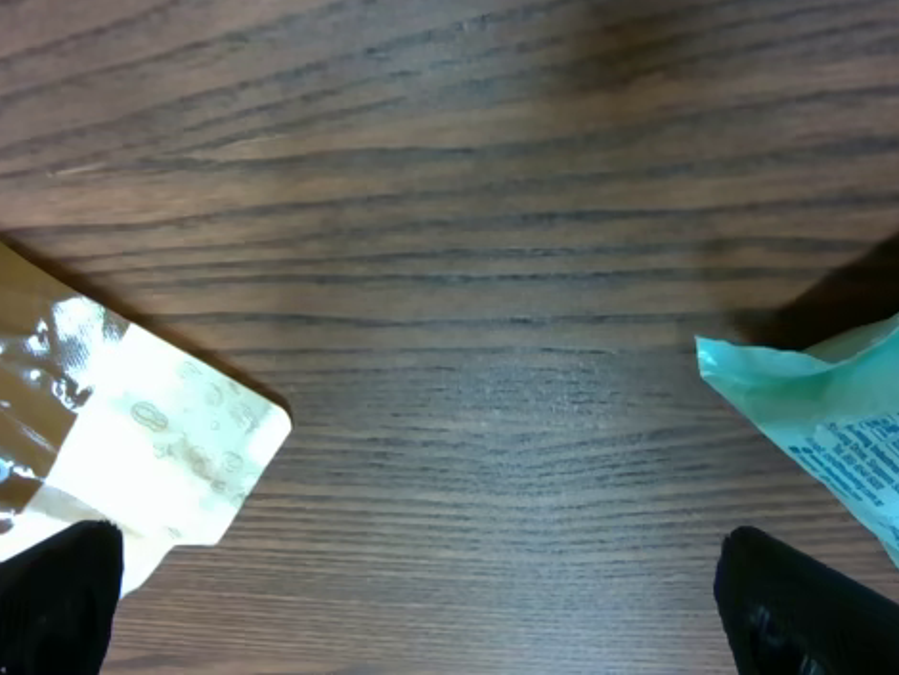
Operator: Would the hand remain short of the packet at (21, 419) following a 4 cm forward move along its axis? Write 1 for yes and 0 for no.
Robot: 1
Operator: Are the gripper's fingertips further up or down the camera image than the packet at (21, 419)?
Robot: down
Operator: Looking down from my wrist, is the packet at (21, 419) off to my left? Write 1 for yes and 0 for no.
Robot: 1
